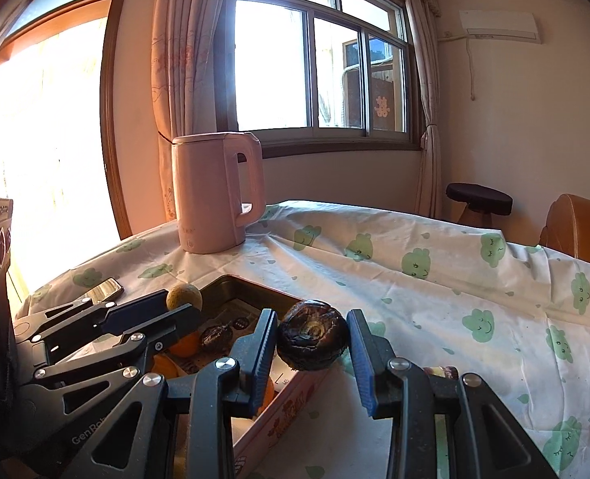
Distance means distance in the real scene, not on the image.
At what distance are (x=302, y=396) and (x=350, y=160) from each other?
157.2 cm

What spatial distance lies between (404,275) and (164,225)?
0.504 m

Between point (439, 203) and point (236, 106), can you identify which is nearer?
point (236, 106)

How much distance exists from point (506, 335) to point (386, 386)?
0.826ft

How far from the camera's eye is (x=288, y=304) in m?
0.244

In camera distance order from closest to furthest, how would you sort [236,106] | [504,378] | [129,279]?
1. [504,378]
2. [129,279]
3. [236,106]

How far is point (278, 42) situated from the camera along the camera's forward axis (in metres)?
1.130

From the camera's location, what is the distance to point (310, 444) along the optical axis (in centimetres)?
13.4

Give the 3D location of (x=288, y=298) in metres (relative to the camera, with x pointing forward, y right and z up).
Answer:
(0.239, -0.006, -0.057)

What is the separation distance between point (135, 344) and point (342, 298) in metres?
0.234

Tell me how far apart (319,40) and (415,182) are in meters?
1.478

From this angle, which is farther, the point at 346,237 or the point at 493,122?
the point at 493,122

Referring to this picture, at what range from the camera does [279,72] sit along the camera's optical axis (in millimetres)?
1211

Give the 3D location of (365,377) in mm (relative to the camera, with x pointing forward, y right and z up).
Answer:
(73, 23, -47)

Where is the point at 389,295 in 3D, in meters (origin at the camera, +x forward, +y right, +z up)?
(0.291, 0.117, -0.070)

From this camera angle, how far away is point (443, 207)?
6.712 feet

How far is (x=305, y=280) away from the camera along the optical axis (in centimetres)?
33.3

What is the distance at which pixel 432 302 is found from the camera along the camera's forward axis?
26.9 cm

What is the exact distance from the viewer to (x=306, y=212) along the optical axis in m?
0.452

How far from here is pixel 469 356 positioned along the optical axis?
0.181 metres

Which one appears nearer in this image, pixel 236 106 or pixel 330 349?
pixel 330 349

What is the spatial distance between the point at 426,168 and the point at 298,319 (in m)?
2.288

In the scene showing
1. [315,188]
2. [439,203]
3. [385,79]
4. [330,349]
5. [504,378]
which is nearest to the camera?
[330,349]
